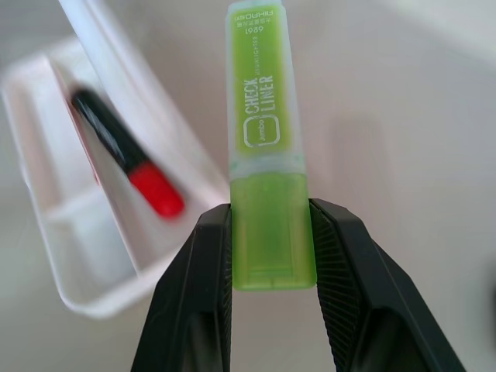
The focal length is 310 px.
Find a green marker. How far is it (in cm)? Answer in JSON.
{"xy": [273, 244], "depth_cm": 8.6}
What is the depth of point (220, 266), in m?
0.06
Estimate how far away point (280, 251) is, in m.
0.09
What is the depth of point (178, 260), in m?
0.07
